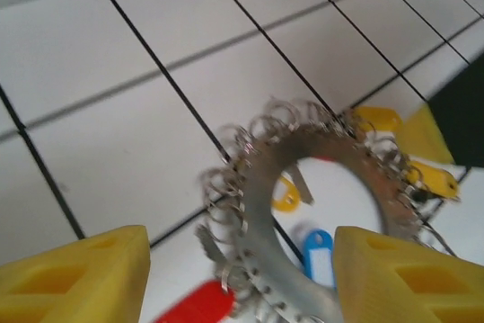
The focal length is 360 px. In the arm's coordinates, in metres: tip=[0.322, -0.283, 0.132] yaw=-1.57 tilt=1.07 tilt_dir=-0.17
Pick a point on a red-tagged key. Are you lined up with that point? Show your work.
Red-tagged key: at (206, 306)
Spot straight below the gripper: (171, 293)
Offset right in the image ≈ 0.019 m
Offset up in the image ≈ -0.006 m
Image right, in the arm's axes = (cos(yaw), sin(yaw)) = (cos(-1.57), sin(-1.57)) = (0.001, -1.000)
Image up, in the arm's axes = (-sin(yaw), cos(yaw)) = (1.000, 0.001)
Move = offset right · image right + offset up · image up = 0.019 · (0.001, -1.000) + (-0.006) · (1.000, 0.001) = (-0.006, -0.019) m
Goal = tip + move = (0.322, -0.283) + (-0.006, -0.019) = (0.316, -0.302) m
Length of the move = √((-0.006)² + (-0.019)²) = 0.01992 m
Lined up (within 0.02 m)? 0.01992 < 0.02, so yes
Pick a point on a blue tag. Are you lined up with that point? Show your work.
Blue tag: at (319, 243)
Spot straight below the gripper: (171, 293)
Offset right in the image ≈ 0.088 m
Offset up in the image ≈ 0.031 m
Image right, in the arm's axes = (cos(yaw), sin(yaw)) = (cos(-1.57), sin(-1.57)) = (0.001, -1.000)
Image up, in the arm's axes = (-sin(yaw), cos(yaw)) = (1.000, 0.001)
Move = offset right · image right + offset up · image up = 0.088 · (0.001, -1.000) + 0.031 · (1.000, 0.001) = (0.031, -0.088) m
Goal = tip + move = (0.322, -0.283) + (0.031, -0.088) = (0.353, -0.371) m
Length of the move = √(0.031² + (-0.088)²) = 0.093 m
Lined up (within 0.02 m)? 0.093 ≥ 0.02, so no
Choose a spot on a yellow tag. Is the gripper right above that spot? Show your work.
Yellow tag: at (288, 201)
Spot straight below the gripper: (171, 293)
Offset right in the image ≈ 0.072 m
Offset up in the image ≈ 0.059 m
Image right, in the arm's axes = (cos(yaw), sin(yaw)) = (cos(-1.57), sin(-1.57)) = (0.001, -1.000)
Image up, in the arm's axes = (-sin(yaw), cos(yaw)) = (1.000, 0.001)
Move = offset right · image right + offset up · image up = 0.072 · (0.001, -1.000) + 0.059 · (1.000, 0.001) = (0.059, -0.072) m
Goal = tip + move = (0.322, -0.283) + (0.059, -0.072) = (0.381, -0.355) m
Length of the move = √(0.059² + (-0.072)²) = 0.093 m
Lined up (within 0.02 m)? 0.093 ≥ 0.02, so no
